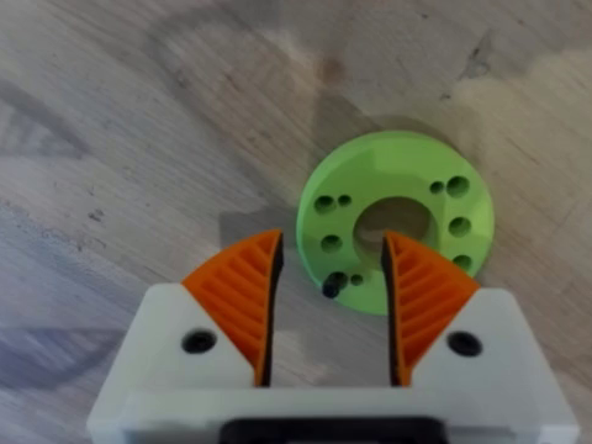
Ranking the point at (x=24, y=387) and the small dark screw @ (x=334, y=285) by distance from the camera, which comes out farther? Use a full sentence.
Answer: Ranking the point at (x=24, y=387) and the small dark screw @ (x=334, y=285) by depth, the farther comes out as the point at (x=24, y=387).
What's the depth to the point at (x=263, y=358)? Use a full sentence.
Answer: Seen from the camera, the point at (x=263, y=358) lies at a depth of 143 mm.
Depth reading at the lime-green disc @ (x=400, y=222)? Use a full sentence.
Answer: The distance between the camera and the lime-green disc @ (x=400, y=222) comes out to 220 mm.
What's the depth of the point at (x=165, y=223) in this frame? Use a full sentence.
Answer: The point at (x=165, y=223) is at a depth of 223 mm.
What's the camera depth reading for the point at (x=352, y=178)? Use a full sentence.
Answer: The depth at the point at (x=352, y=178) is 187 mm.
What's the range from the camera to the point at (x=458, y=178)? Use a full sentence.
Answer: The point at (x=458, y=178) sits 192 mm from the camera.
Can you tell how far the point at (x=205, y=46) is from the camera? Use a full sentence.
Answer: The distance between the camera and the point at (x=205, y=46) comes out to 189 mm.
